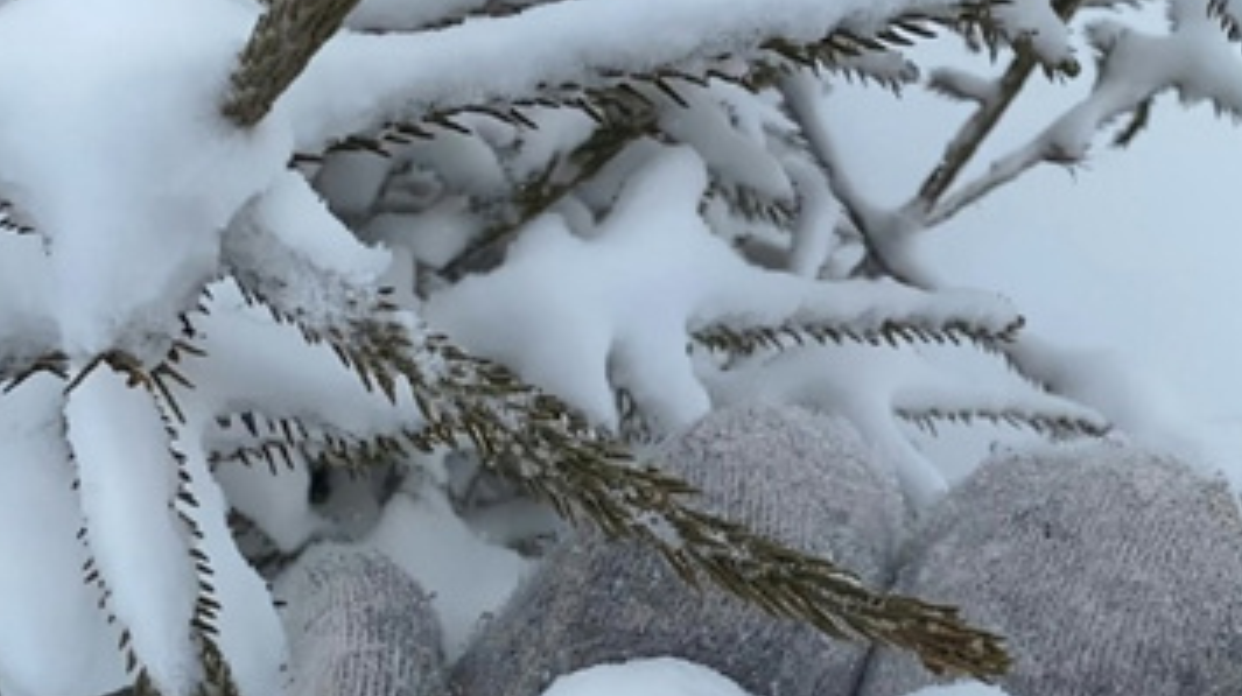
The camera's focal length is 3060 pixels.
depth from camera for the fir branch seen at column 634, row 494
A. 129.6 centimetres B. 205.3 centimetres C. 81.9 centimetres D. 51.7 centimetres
D.
